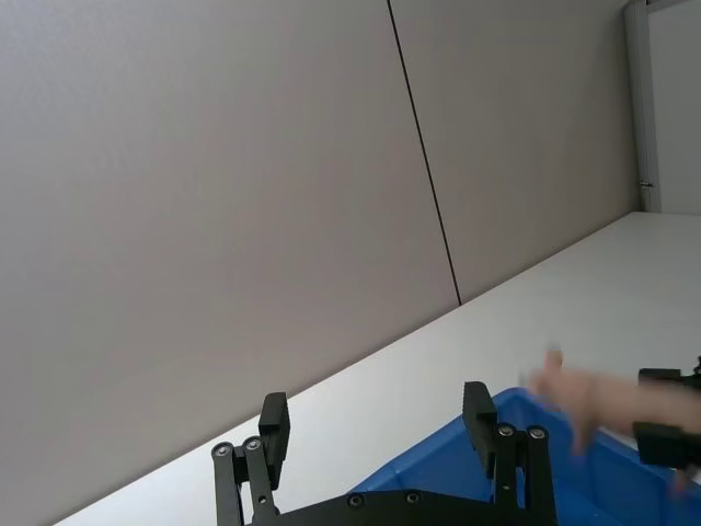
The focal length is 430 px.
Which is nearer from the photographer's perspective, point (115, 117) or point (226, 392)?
point (115, 117)

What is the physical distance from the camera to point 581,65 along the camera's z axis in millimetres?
682

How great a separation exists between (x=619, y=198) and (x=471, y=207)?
1.127 feet

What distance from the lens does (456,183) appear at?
0.62 meters

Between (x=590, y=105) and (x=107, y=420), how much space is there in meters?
0.82

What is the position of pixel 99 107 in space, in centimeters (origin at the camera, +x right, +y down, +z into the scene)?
(-24.4, -14.3, 41.2)

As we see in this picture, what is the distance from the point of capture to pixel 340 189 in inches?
21.25

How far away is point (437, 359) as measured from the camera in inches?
20.94

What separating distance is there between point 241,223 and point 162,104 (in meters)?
0.14

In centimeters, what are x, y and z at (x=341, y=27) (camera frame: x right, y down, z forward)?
(-1.3, -27.2, 51.0)

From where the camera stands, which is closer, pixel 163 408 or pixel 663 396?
pixel 663 396

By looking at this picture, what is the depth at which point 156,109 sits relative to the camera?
43.5cm

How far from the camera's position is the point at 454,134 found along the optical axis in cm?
60.4

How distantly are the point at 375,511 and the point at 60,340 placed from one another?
16.79 inches

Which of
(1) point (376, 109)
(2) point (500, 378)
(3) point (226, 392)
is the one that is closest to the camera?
(2) point (500, 378)

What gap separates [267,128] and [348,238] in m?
0.17

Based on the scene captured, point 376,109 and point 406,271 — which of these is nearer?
point 376,109

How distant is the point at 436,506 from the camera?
11.7 cm

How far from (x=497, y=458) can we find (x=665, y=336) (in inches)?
16.87

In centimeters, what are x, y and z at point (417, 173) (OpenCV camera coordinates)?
(8.9, -11.3, 58.8)

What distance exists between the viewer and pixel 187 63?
44.2cm

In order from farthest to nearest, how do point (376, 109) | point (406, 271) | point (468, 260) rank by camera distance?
1. point (468, 260)
2. point (406, 271)
3. point (376, 109)

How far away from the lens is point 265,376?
0.53 m
